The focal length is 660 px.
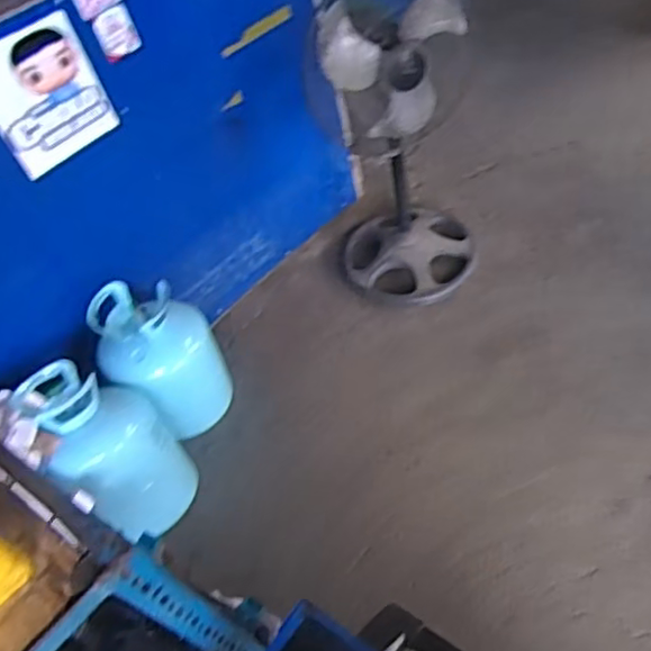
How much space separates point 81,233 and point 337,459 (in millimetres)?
752

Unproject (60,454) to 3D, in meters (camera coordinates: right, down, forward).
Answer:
(-0.491, 0.249, 1.360)

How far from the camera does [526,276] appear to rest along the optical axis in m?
1.826

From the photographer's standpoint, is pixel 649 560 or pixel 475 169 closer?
pixel 649 560

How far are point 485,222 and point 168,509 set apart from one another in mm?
1202

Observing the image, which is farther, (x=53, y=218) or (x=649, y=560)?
(x=53, y=218)

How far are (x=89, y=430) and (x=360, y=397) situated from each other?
0.634 metres

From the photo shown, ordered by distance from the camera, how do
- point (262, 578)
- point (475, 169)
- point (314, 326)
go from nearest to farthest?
point (262, 578)
point (314, 326)
point (475, 169)

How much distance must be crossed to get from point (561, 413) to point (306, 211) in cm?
97.5

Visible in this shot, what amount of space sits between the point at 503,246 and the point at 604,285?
31.9cm

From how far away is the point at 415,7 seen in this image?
4.650 ft

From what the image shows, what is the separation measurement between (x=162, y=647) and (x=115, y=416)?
0.524 m

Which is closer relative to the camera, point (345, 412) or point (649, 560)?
point (649, 560)

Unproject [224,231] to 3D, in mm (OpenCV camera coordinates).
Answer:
(-248, -244, 1793)

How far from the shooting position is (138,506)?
1.429 metres

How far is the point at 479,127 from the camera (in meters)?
2.262

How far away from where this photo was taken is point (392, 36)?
142.0cm

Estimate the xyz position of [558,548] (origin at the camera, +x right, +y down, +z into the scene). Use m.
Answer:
(0.497, 0.477, 1.325)

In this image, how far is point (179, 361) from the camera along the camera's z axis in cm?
153.8

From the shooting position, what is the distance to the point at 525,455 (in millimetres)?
1503

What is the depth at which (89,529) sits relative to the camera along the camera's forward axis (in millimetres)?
584

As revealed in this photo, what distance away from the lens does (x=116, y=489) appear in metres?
1.380

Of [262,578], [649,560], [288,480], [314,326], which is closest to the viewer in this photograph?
[649,560]
